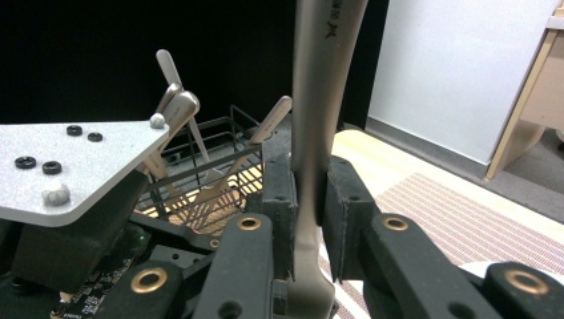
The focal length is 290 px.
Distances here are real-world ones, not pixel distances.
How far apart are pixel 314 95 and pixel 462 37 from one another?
149.3cm

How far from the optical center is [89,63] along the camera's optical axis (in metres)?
0.70

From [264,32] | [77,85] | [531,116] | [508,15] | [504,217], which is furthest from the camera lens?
[531,116]

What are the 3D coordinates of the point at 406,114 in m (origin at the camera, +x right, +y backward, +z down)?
(0.691, -1.590, -0.244)

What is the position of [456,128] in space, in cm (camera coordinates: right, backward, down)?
(85.9, -140.4, -15.1)

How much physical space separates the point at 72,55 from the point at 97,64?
0.176ft

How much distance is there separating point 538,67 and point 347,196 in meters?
1.45

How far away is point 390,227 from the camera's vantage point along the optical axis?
0.07 m

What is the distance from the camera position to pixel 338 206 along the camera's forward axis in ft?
0.26

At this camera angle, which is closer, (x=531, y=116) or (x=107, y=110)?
(x=107, y=110)

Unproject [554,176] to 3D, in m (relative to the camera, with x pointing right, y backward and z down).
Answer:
(1.313, -1.380, 0.082)

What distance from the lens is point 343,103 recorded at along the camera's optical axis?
1552 millimetres

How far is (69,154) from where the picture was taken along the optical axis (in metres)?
0.10

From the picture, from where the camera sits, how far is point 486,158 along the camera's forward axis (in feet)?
4.43

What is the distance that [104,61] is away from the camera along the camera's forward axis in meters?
0.72

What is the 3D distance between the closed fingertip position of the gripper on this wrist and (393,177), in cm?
36.9

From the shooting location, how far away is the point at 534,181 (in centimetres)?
134.8

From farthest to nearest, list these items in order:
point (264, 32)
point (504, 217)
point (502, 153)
point (502, 153) → point (264, 32) → point (504, 217)

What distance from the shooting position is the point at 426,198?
40.0cm

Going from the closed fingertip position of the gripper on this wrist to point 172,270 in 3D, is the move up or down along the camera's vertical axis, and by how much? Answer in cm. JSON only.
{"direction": "down", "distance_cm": 1.7}

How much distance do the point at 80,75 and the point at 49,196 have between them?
30.74 inches

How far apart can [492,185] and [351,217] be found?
1590mm

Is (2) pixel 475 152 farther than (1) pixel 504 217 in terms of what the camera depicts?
Yes

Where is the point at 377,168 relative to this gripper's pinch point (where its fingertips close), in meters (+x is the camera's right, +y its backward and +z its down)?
(0.146, -0.354, 0.008)

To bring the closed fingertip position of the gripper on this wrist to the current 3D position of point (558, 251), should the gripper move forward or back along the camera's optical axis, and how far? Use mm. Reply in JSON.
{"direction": "forward", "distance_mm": 207}

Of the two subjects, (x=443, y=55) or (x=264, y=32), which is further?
(x=443, y=55)

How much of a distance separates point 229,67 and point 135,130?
2.970 ft
